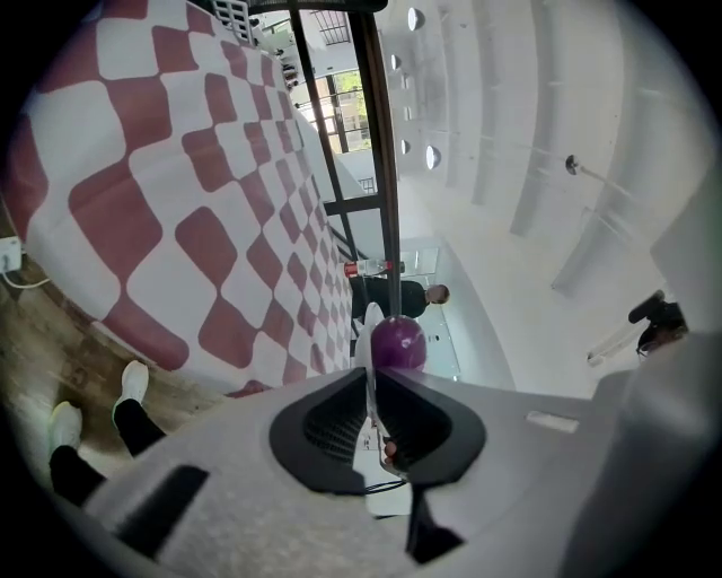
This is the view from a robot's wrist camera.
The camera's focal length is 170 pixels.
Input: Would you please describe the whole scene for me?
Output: This is a wide, circular view of an indoor room, turned on its side, with a gripper's dark jaws at the bottom and a shiny purple object near them. A surface with a wavy red and white checkered pattern fills much of the left side, and a person in dark clothing is visible in the background. There are also dark-framed windows and a white ceiling with round lights.
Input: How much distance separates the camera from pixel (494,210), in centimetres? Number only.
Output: 295.1
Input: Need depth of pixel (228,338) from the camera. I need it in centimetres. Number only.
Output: 18.7
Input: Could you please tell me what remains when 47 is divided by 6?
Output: The remainder is 5, since 6 times 7 is 42.
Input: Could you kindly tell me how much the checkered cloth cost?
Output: Sorry, I can't tell its price.
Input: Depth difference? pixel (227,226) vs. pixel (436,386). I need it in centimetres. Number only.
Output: 12.5
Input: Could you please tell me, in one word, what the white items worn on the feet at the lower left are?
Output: Shoes
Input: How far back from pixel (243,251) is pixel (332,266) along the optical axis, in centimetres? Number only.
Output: 47.6
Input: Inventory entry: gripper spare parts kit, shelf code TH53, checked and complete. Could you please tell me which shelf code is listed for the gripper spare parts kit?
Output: The listed shelf code is TH53.
